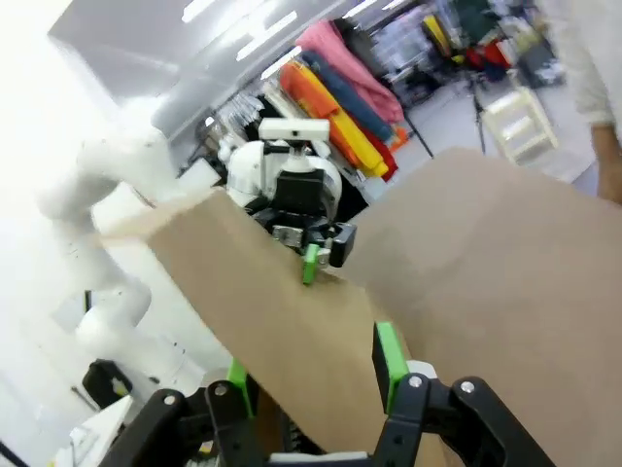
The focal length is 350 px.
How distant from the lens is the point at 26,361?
6.423 feet

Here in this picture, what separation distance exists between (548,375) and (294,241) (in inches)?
10.64

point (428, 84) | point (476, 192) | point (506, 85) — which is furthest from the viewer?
point (428, 84)

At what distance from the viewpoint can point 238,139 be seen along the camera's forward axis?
1.871 m

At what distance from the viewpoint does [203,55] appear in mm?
3693

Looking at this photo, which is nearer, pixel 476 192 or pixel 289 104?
pixel 476 192

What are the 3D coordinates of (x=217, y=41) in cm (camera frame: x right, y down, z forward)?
(-109.1, -230.4, 355.4)

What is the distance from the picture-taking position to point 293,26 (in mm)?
4907

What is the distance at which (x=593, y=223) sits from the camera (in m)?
0.293

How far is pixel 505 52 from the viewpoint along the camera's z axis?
10.067ft

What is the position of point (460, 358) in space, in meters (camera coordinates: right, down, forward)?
(0.144, 0.114, 0.307)

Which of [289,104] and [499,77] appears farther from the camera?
[499,77]

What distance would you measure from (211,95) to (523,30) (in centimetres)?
465.3

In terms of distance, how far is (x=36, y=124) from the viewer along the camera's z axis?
150.9cm

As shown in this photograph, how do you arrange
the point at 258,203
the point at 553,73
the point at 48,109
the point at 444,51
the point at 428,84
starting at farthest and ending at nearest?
the point at 428,84, the point at 444,51, the point at 553,73, the point at 48,109, the point at 258,203

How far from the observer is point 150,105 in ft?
12.418

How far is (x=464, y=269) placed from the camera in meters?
0.409

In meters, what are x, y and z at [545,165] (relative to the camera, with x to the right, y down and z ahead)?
(1.504, -0.477, 1.886)

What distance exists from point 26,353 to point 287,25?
527.5 cm

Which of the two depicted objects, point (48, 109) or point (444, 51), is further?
point (444, 51)

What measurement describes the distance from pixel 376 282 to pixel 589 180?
171.4cm

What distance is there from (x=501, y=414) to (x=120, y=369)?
8.050 feet

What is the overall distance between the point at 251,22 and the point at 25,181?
10.755ft
